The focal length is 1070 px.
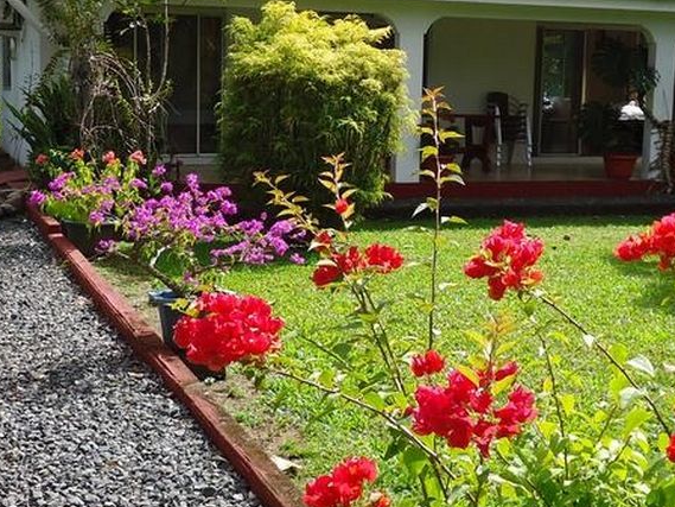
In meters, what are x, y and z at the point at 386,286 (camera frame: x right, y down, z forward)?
(0.38, 0.26, 8.50)

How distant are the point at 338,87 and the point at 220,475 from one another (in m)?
6.77

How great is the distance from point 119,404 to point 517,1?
9.43 m

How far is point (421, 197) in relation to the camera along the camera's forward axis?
1315cm

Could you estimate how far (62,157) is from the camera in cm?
1079

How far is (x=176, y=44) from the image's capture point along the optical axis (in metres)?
14.1

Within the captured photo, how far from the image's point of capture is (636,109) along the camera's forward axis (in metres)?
13.2

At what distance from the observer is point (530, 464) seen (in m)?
2.15

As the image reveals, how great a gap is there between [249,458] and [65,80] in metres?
8.04

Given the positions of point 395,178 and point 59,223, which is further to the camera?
point 395,178

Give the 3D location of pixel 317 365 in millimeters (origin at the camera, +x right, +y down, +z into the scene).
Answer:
(-63, 339, 3243)

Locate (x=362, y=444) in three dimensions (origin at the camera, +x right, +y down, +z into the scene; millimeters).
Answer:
(112, 869, 4862)

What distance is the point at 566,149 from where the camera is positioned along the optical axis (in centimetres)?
1762

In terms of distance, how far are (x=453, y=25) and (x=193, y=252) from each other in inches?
394

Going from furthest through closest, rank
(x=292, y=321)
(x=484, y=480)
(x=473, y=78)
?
(x=473, y=78)
(x=292, y=321)
(x=484, y=480)

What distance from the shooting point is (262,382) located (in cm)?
304

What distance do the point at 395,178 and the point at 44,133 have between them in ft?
14.1

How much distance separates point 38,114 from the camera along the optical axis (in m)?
12.4

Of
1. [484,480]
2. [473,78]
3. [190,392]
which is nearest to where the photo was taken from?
[484,480]

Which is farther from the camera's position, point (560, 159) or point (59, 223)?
point (560, 159)

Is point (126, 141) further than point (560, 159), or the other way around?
point (560, 159)

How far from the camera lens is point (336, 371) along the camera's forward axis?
3.50 m

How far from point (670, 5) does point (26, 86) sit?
8.48m
